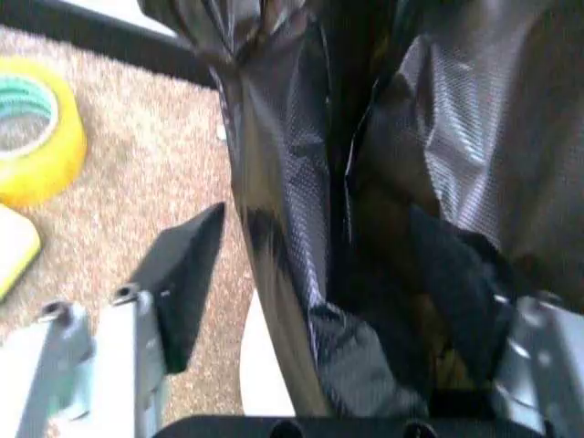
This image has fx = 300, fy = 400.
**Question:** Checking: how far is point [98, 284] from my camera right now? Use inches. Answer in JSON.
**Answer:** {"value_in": 11.9}

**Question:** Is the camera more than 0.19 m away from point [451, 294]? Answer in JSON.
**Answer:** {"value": false}

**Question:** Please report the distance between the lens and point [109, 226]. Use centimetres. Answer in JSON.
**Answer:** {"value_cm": 32.7}

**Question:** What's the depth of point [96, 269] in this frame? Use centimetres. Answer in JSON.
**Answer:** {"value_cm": 30.7}

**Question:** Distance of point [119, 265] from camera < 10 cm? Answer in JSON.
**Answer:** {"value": false}

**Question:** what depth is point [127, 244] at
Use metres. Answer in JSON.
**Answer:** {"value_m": 0.327}

